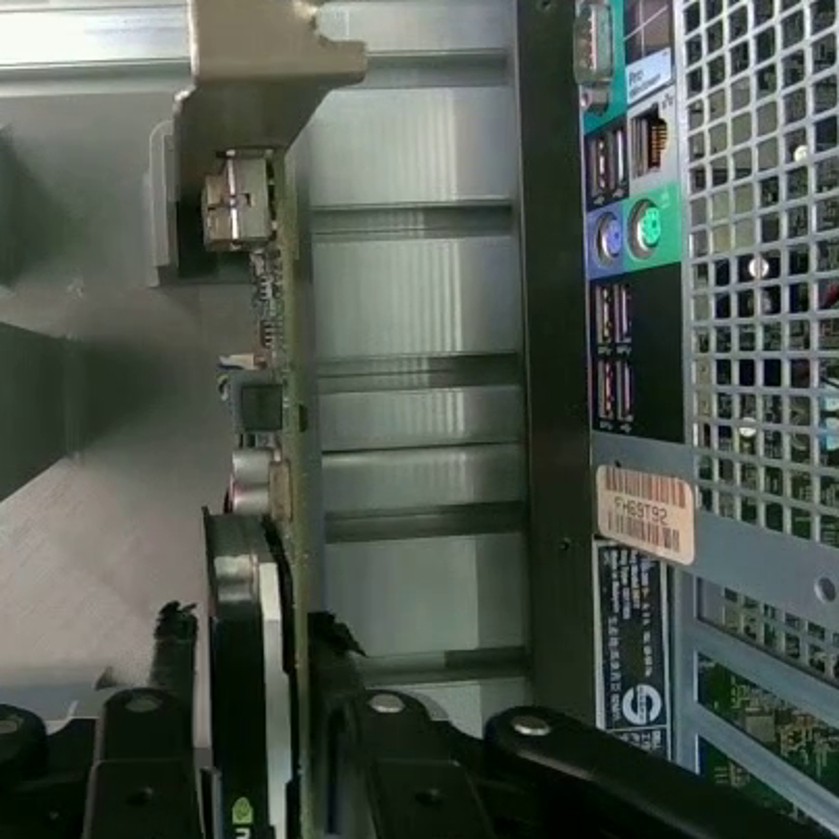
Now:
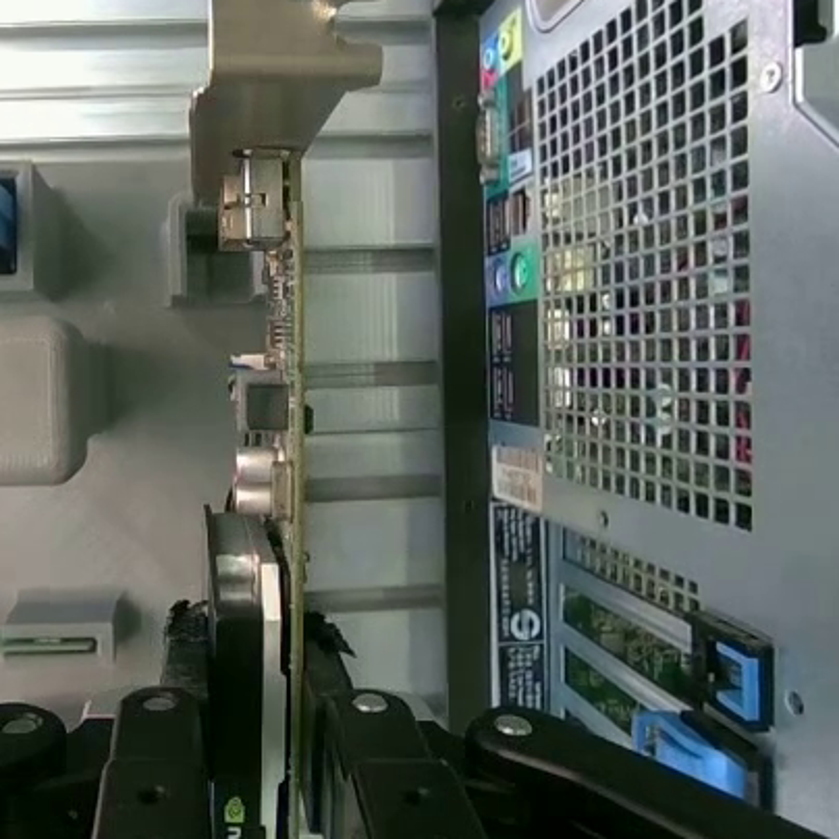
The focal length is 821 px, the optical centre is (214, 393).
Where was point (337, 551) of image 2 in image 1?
[382, 603]
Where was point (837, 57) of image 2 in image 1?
out of view
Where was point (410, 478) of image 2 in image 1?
[480, 508]
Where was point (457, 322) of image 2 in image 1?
[546, 302]
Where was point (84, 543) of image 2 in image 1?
[50, 604]
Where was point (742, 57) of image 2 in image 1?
out of view
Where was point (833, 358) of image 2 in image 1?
out of view
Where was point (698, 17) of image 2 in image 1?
out of view
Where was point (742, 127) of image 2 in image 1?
out of view
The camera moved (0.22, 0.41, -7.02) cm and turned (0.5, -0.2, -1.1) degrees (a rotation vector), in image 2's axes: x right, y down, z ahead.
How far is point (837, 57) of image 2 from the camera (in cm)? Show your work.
In image 1: out of view, so can't triangulate
Depth by eye: about 13.3 cm
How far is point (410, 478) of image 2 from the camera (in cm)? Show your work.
In image 1: (480, 508)
Lens distortion: small
Corrected for the turn = (480, 508) rotated by (-0.5, 0.2, 1.1) degrees = (481, 521)
Shift in x = 481 - 410 = 71 px
Pixels from centre = 481 - 214 = 267 px
Depth = (focal length * move right - pixels from centre * move ahead) / shift = (821 * 0.22 - 267 * (-7.02)) / 71 = (180.62 - (-1874.34)) / 71 = 2054.96 / 71 = 28.9 cm
